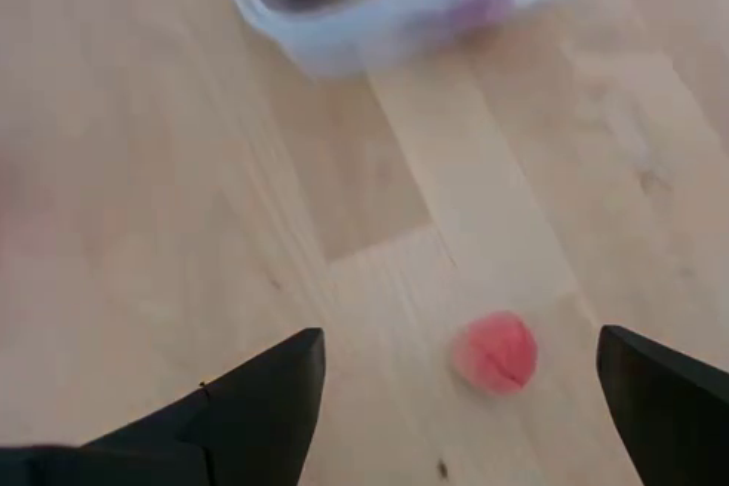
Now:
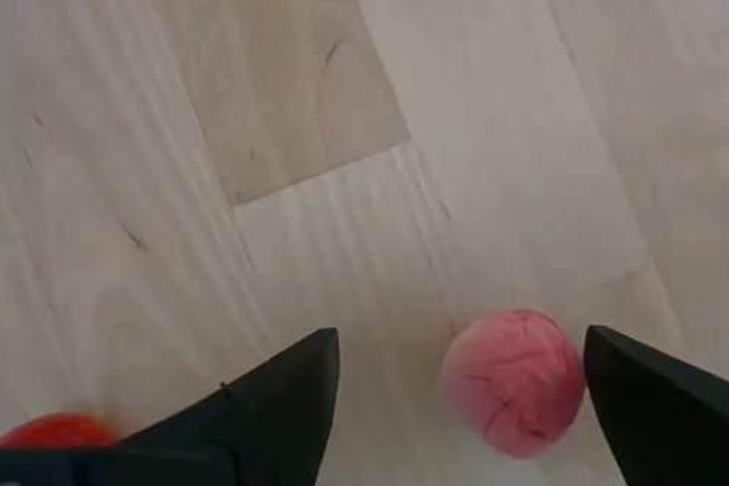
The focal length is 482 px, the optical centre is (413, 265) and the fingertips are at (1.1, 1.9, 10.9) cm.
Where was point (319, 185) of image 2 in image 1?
[379, 249]
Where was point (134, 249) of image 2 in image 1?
[273, 288]
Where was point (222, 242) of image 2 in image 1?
[323, 283]
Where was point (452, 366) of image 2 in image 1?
[462, 350]
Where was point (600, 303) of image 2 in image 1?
[550, 313]
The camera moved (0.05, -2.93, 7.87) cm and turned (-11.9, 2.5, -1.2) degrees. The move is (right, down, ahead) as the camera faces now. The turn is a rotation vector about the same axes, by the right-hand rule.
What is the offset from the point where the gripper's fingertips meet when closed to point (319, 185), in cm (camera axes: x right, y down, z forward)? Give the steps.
Same point in image 1: (379, 249)
Lens distortion: small
Without the rotation = (379, 249) rotated by (11.9, -2.5, 1.2) degrees = (358, 145)
Disparity in y = 145 − 185 = -40 px
Pixels from centre = 145 − 265 = -120 px
Depth = (focal length × move down − pixels from centre × move ahead) / disparity = (482 × (-2.93) − (-120) × 7.87) / (-40) = (-1412.26 − (-944.4)) / (-40) = -467.86 / (-40) = 11.7 cm
Right of the camera = (x − centre x) × depth / focal length = (319 − 413) × 11.7 / 482 = -2.3 cm
Down from the camera = (y − centre y) × depth / focal length = (185 − 265) × 11.7 / 482 = -1.9 cm
From the fingertips = (right, down, depth) − fingertips = (-2.3, -1.9, 11.7) − (1.1, 1.9, 10.9) = (-3.4, -3.8, 0.8) cm
Would closing now pinch that exact spot? no
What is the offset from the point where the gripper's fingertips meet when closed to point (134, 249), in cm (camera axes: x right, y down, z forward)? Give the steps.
Same point in image 1: (273, 288)
Lens distortion: small
Without the rotation = (273, 288) rotated by (11.9, -2.5, 1.2) degrees = (249, 184)
Disparity in x = 249 − 134 = 115 px
Pixels from centre = 249 − 413 = -164 px
Depth = (focal length × move right − pixels from centre × move ahead) / disparity = (482 × 0.05 − (-164) × 7.87) / 115 = (24.1 − (-1290.68)) / 115 = 1314.78 / 115 = 11.4 cm
Right of the camera = (x − centre x) × depth / focal length = (134 − 413) × 11.4 / 482 = -6.6 cm
Down from the camera = (y − centre y) × depth / focal length = (249 − 265) × 11.4 / 482 = -0.4 cm
From the fingertips = (right, down, depth) − fingertips = (-6.6, -0.4, 11.4) − (1.1, 1.9, 10.9) = (-7.7, -2.3, 0.5) cm
Would closing now pinch that exact spot? no
